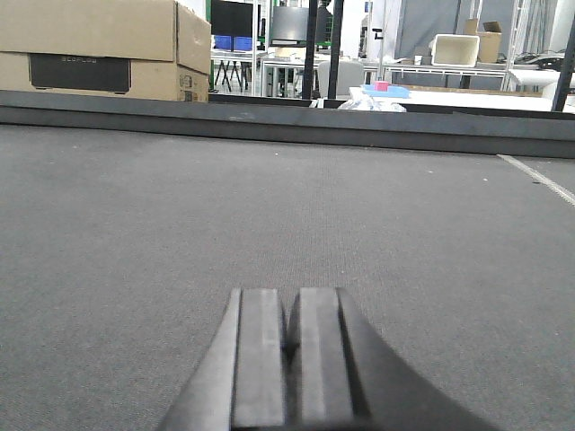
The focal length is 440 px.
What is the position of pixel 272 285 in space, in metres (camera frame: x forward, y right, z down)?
(0.435, -0.014, 0.082)

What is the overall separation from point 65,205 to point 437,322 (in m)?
0.492

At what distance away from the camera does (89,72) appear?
1.015 meters

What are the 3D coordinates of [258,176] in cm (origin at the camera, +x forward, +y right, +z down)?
(76.5, -4.9, -4.3)

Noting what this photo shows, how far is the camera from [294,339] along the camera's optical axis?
95 mm

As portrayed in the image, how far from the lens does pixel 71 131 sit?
3.284ft

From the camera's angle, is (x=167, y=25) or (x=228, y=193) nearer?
(x=228, y=193)

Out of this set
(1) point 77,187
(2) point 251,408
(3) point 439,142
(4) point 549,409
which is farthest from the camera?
(3) point 439,142

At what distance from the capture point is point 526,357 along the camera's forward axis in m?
0.350

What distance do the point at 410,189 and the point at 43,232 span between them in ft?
1.748

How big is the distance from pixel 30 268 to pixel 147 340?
0.592 ft

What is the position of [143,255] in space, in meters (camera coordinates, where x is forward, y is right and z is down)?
(0.482, -0.154, 0.059)

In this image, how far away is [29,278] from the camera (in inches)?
16.90

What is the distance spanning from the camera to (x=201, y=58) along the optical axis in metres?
1.123

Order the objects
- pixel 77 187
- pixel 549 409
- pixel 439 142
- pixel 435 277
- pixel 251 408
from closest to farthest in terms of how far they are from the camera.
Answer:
pixel 251 408 < pixel 549 409 < pixel 435 277 < pixel 77 187 < pixel 439 142

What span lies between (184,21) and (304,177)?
0.501 meters

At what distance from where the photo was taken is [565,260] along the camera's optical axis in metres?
0.508

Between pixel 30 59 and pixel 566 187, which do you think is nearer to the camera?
pixel 566 187

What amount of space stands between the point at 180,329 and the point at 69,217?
292 millimetres

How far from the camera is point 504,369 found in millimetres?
336

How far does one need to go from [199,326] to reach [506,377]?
0.237m

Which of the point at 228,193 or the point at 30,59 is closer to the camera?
the point at 228,193

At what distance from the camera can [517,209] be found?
0.662 m
